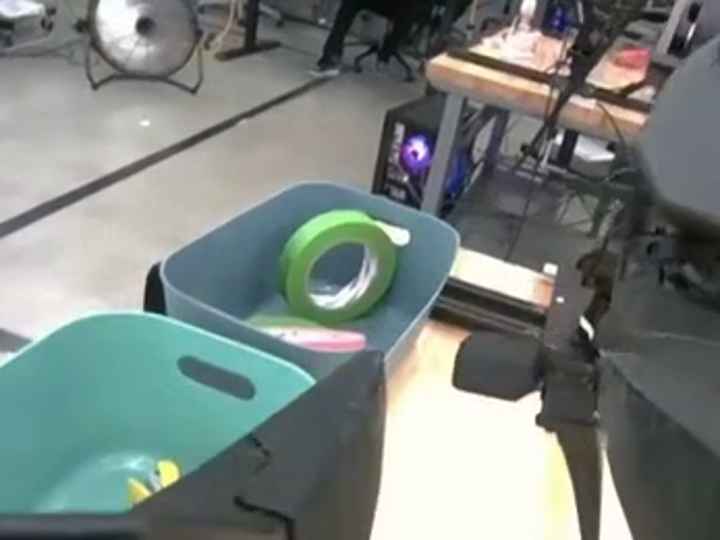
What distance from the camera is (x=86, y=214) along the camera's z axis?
246.4cm

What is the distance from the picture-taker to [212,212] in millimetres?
2622

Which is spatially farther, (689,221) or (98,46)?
(98,46)

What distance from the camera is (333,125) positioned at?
3682mm

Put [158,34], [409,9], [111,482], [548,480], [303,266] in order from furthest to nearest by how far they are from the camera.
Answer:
[409,9]
[158,34]
[303,266]
[548,480]
[111,482]

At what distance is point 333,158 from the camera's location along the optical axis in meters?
3.271

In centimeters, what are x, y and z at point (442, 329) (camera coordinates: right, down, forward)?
(9.2, 6.5, 73.2)

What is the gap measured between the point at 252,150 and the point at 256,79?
1122 mm

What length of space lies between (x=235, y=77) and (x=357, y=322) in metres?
3.703

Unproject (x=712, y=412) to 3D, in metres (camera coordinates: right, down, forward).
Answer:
(0.043, 0.018, 0.078)

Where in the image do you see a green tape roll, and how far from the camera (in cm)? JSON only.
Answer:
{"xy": [343, 266], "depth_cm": 71.4}

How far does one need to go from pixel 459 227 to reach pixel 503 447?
6.245 feet

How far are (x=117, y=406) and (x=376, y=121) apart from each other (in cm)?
350.4

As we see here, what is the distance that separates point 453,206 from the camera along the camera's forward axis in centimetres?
257.8

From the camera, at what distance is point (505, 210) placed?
2.653m

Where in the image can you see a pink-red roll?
[312,333]

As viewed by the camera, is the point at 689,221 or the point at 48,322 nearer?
the point at 689,221

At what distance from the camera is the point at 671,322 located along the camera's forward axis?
0.240 metres

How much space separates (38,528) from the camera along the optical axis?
0.037 m
